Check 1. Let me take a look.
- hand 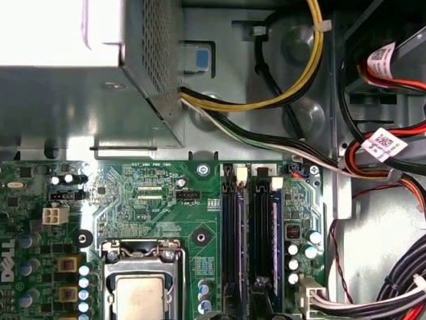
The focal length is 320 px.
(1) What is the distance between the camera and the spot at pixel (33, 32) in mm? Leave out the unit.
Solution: 68
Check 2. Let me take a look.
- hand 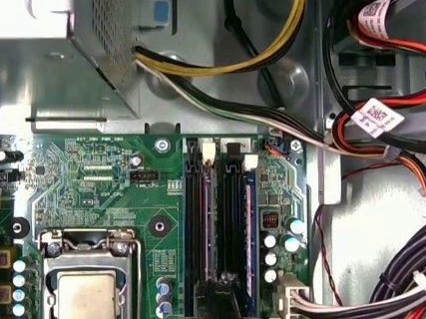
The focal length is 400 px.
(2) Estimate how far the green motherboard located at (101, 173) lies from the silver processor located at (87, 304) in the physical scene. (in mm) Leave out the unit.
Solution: 68
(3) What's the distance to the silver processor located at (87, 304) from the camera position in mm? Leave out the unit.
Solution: 203
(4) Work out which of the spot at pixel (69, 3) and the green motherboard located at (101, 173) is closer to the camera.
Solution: spot at pixel (69, 3)
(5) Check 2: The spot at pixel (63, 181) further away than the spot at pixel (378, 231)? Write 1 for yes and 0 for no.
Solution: 0
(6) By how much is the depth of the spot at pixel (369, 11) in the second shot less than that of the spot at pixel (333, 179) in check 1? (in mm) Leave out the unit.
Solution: 49
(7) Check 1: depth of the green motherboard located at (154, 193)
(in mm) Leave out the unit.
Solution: 207
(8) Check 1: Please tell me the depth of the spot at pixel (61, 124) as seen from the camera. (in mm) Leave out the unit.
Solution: 133
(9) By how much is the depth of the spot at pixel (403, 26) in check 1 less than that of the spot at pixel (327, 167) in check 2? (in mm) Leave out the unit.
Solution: 79
